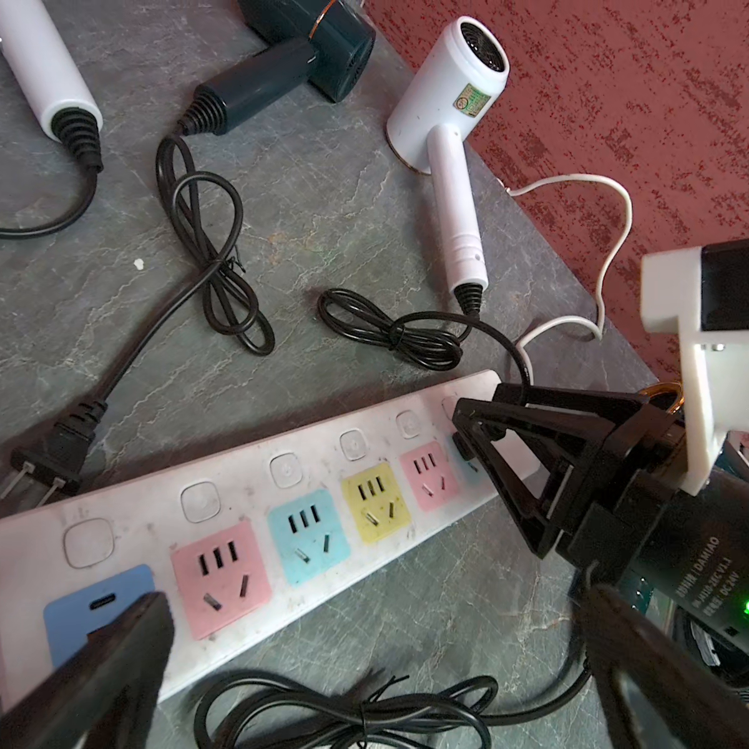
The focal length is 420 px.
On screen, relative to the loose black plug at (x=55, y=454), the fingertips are lower.
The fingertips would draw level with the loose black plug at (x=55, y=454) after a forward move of 85 mm.
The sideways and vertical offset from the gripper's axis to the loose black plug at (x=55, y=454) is 138 mm left and 24 mm down.
